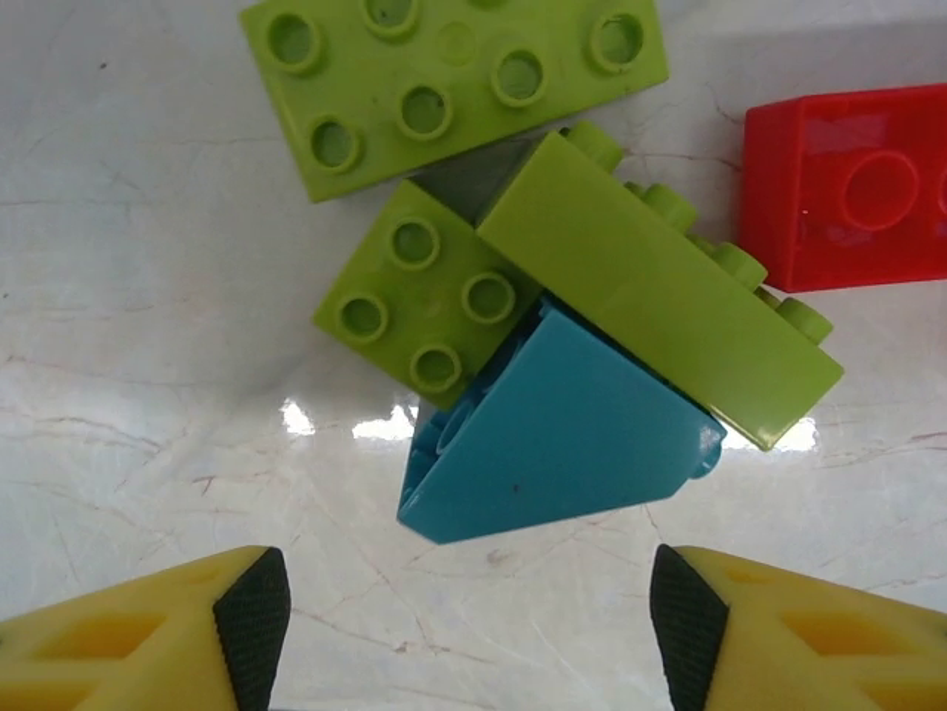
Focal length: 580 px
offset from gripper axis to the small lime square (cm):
left by 1, then up by 4
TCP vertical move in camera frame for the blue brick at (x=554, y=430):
up
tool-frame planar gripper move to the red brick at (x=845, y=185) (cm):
right by 6, then up by 6
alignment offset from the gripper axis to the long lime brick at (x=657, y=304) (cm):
right by 3, then up by 4
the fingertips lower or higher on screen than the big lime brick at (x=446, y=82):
lower
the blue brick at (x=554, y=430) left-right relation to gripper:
right
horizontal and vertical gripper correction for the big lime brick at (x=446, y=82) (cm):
left by 0, then up by 7
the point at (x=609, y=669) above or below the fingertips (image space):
below
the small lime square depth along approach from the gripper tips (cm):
3
